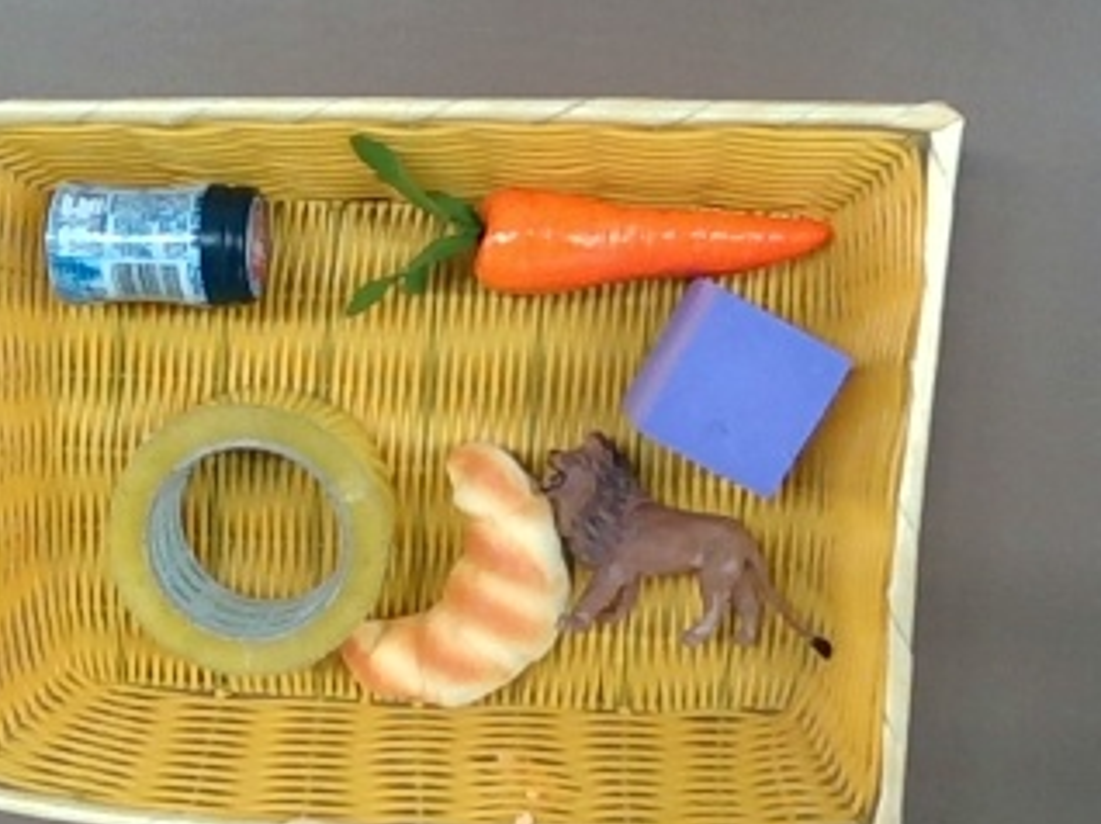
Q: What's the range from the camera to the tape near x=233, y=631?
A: About 53.5 cm.
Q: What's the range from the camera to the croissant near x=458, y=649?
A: About 55.0 cm.
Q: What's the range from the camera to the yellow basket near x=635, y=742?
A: About 56.8 cm.
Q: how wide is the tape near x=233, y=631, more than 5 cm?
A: Yes.
